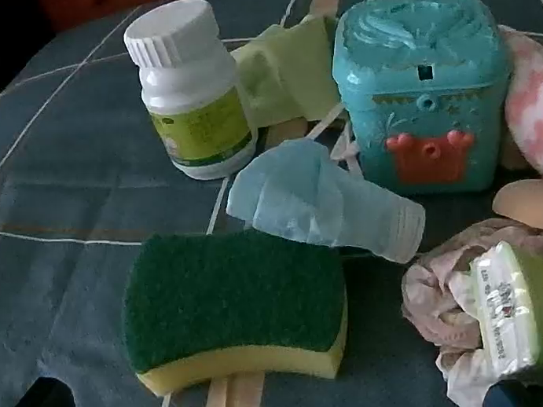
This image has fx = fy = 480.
The sponge @ <235, 308> lies at roughly 20 centimeters from the camera.
A gripper closing on the sponge @ <235, 308> needs an opening of about 6 centimeters.
From one end to the other, the sponge @ <235, 308> is roughly 9 centimeters.
